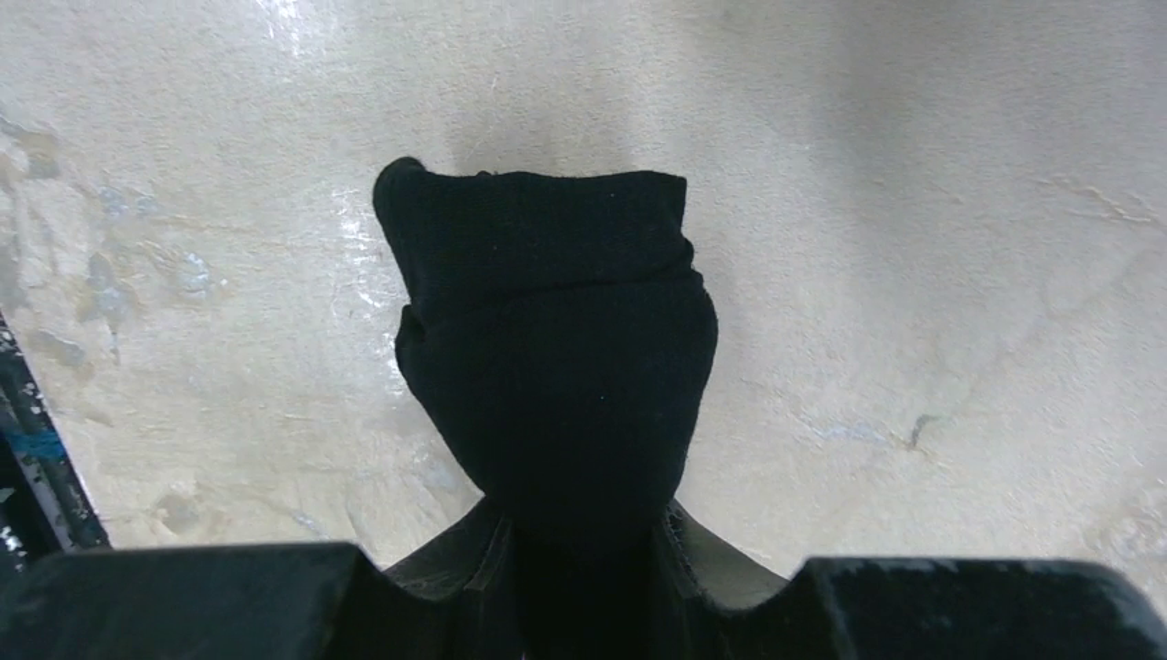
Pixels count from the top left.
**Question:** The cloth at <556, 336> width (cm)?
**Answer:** roughly 5.8 centimeters

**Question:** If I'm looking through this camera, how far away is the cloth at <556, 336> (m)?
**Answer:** The cloth at <556, 336> sits about 0.099 meters away.

